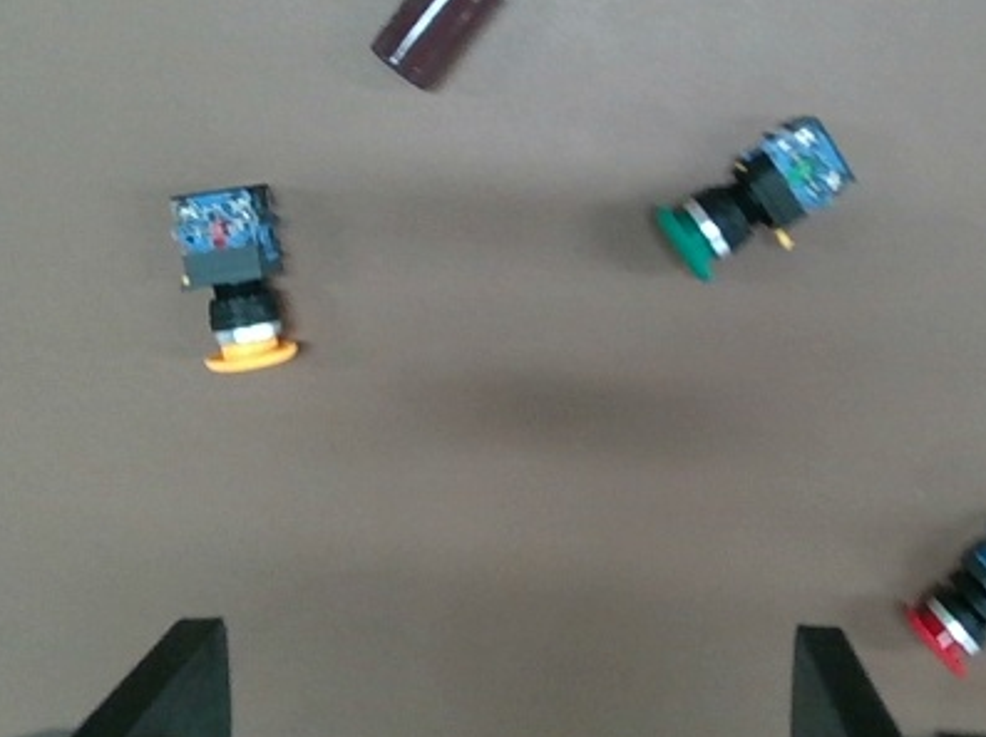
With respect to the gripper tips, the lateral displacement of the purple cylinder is 3.9 cm to the left.
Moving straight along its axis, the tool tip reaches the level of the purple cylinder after 24.0 cm.
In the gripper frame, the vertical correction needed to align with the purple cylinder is 15.2 cm up.
